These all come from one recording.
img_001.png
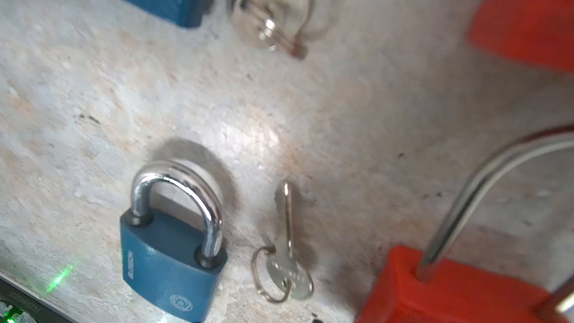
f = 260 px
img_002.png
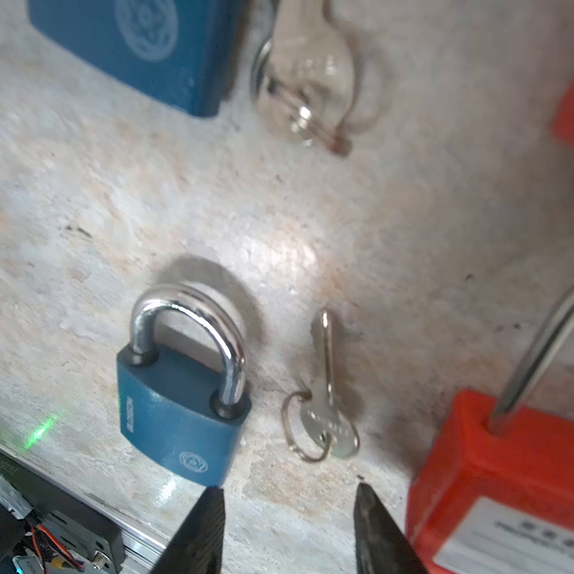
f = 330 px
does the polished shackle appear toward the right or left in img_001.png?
left

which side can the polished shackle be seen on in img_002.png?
left

